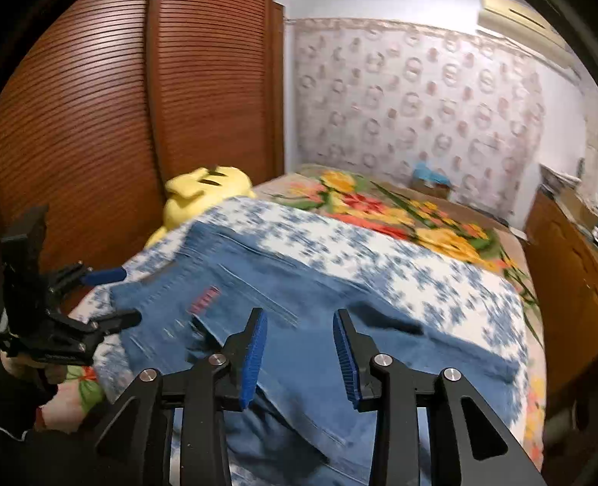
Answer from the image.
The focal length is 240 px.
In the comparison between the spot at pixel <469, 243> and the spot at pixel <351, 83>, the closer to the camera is the spot at pixel <469, 243>.
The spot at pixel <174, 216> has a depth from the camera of 27.0 inches.
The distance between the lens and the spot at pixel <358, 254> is 14.5 inches.
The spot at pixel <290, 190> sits 48.5 inches from the camera.
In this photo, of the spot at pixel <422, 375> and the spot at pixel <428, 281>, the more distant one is the spot at pixel <428, 281>.
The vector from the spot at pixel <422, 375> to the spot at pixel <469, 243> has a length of 44.2 inches.
